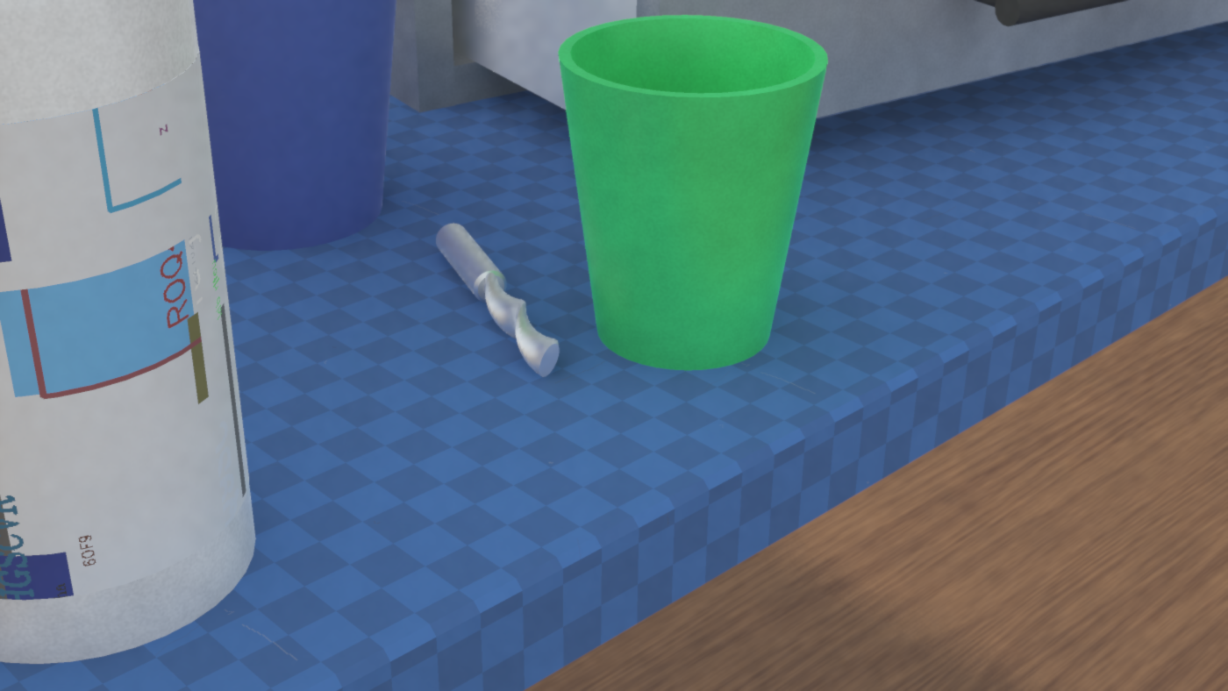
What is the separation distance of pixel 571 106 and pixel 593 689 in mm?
956

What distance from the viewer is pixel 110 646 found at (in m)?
0.301

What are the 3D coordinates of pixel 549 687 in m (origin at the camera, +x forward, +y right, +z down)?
(1.280, -0.052, 0.276)

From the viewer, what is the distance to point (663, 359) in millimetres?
402

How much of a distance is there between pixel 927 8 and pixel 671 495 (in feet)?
0.817

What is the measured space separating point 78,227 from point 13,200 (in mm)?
11

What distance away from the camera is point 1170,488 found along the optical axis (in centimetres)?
154.9

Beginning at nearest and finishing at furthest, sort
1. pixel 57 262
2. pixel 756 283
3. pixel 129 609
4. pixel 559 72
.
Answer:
1. pixel 57 262
2. pixel 129 609
3. pixel 756 283
4. pixel 559 72

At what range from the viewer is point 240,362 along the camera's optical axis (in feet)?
1.328

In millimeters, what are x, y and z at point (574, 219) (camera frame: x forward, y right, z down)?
(488, -12, -39)

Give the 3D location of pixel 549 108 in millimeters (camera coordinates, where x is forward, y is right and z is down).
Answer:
(578, -24, -87)

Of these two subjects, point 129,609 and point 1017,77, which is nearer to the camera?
point 129,609

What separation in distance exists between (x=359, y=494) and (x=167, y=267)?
0.088m

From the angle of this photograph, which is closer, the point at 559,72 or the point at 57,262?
the point at 57,262

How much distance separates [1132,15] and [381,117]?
0.296 meters

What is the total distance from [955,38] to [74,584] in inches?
14.38

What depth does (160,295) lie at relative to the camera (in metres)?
0.280

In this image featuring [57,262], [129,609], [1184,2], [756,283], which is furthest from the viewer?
[1184,2]

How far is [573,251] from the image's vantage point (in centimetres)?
46.7

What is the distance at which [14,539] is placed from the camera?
0.286 metres

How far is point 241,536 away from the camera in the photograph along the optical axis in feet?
1.054

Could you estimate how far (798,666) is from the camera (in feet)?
4.286

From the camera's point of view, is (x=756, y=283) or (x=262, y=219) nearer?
(x=756, y=283)
